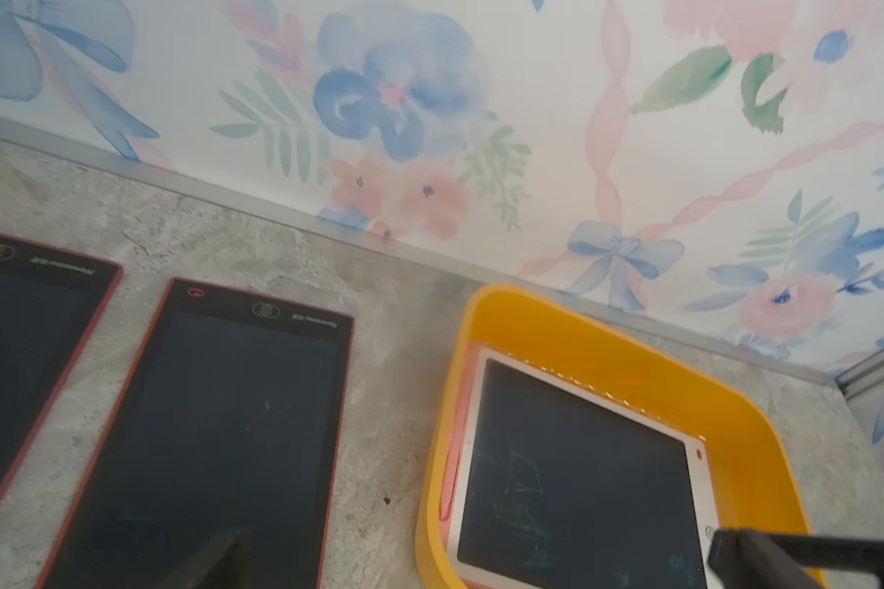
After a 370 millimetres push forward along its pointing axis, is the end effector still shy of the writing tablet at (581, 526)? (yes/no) no
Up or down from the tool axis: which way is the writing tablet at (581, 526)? down
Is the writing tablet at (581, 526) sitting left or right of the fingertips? right
